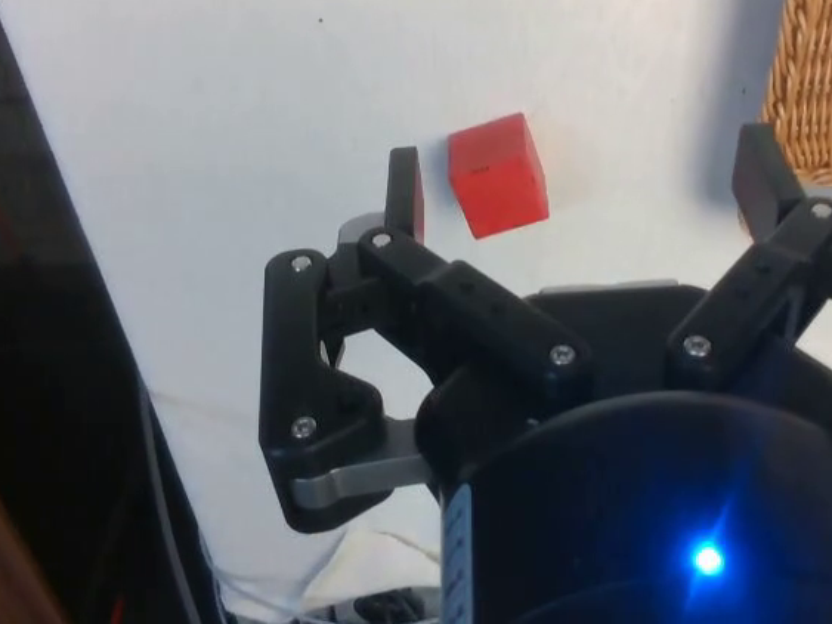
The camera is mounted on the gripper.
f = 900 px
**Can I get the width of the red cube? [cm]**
5.5 centimeters.

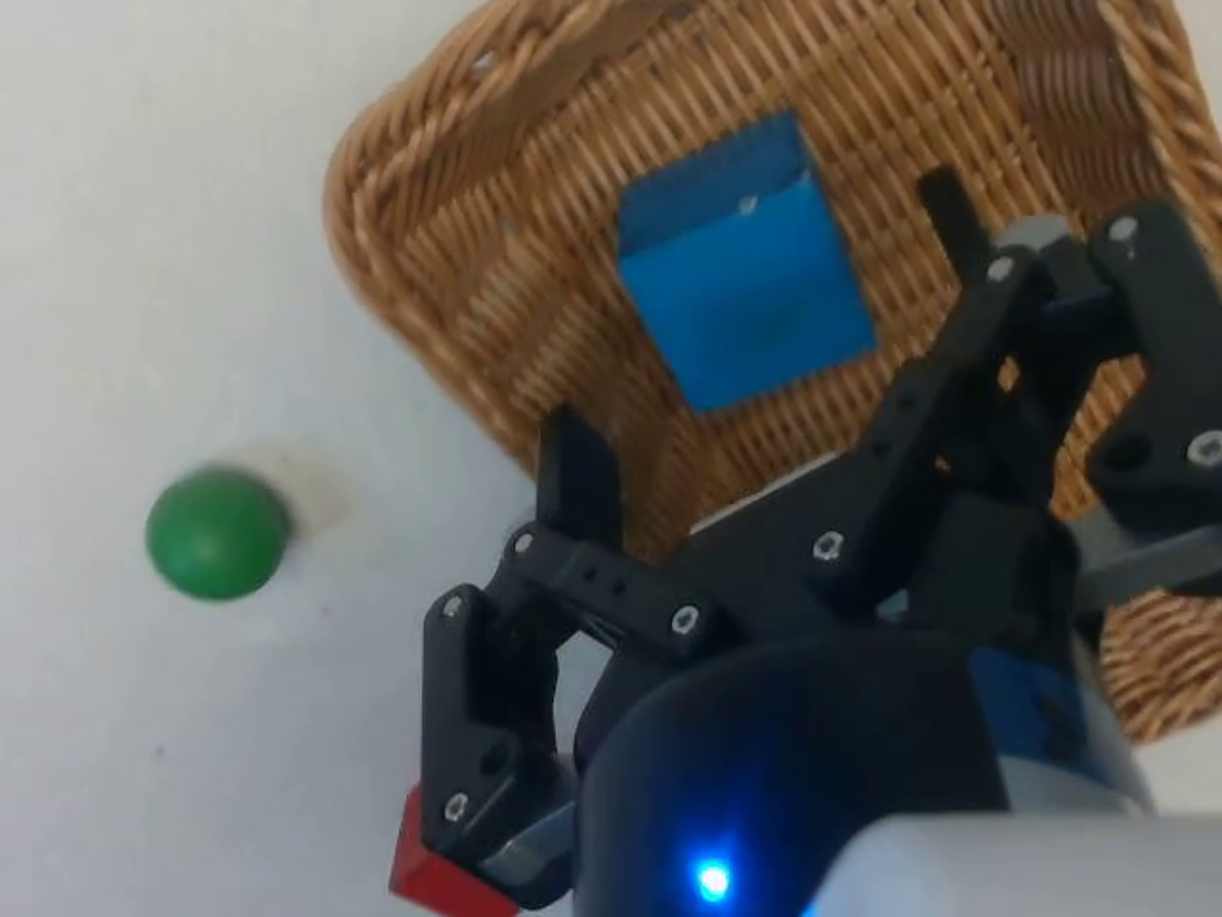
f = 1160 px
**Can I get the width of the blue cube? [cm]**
5.1 centimeters.

